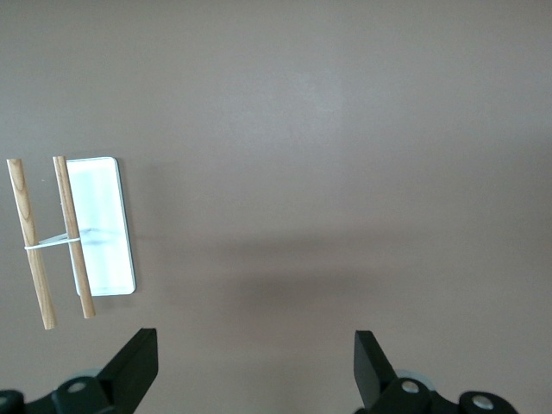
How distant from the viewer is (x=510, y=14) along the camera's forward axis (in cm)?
48.9

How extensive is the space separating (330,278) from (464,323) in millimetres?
241

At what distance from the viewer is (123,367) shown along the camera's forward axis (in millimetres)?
118

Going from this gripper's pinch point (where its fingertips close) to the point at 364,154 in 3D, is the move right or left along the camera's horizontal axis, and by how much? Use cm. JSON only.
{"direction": "right", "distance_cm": 14.7}

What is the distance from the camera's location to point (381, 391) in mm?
112

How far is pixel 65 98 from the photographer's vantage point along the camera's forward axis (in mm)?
550

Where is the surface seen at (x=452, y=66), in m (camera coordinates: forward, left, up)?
(0.505, -0.265, 0.220)

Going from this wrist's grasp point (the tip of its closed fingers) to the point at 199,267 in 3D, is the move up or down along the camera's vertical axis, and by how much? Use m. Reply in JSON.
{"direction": "down", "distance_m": 0.037}

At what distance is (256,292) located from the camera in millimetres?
580

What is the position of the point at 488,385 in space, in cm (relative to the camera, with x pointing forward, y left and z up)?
(57.9, -36.7, -30.5)

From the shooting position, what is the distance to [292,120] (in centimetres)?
53.2

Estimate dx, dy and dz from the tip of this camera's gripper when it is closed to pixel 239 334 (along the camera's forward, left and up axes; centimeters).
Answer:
(43.0, 6.0, -15.8)

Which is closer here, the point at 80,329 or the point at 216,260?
the point at 216,260

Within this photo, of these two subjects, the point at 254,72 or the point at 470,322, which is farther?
the point at 470,322

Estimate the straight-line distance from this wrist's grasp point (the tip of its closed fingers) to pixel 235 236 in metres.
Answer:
0.409

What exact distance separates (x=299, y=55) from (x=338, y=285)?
1.239ft

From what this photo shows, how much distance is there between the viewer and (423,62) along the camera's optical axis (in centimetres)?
50.7

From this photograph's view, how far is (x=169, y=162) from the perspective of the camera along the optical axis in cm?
55.5

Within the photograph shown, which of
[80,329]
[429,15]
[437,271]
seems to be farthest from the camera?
[80,329]

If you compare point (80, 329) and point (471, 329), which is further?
point (80, 329)

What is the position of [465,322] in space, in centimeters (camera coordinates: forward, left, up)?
(56.5, -31.8, -19.0)

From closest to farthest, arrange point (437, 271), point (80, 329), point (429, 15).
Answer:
1. point (429, 15)
2. point (437, 271)
3. point (80, 329)

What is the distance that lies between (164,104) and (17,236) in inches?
14.18

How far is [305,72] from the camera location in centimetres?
52.0

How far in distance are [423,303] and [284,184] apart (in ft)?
1.021

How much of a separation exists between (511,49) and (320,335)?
21.36 inches

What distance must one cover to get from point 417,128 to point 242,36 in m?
0.308
